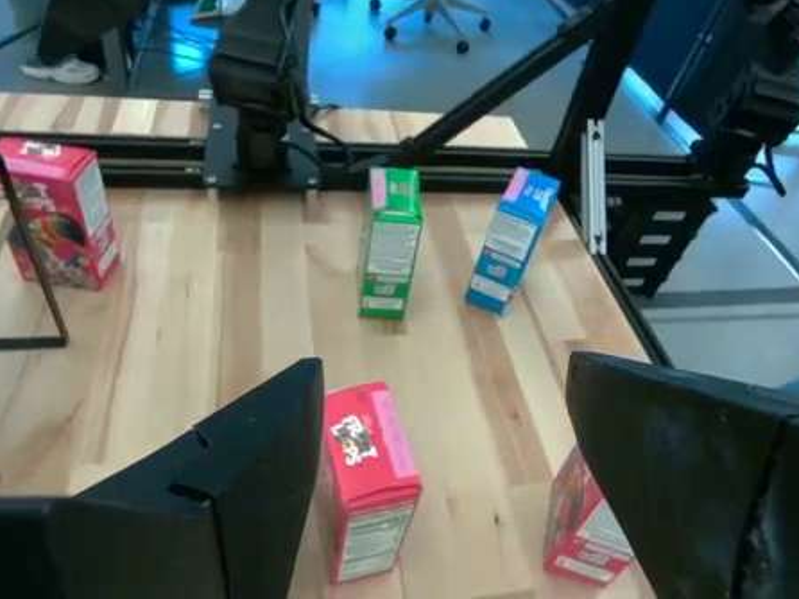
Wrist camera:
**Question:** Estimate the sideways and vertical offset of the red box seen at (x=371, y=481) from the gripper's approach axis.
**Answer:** 0.021 metres left, 0.146 metres down.

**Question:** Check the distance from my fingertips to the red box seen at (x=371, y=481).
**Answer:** 0.213 metres.

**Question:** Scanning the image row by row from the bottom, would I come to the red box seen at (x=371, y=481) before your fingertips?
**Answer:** Yes.

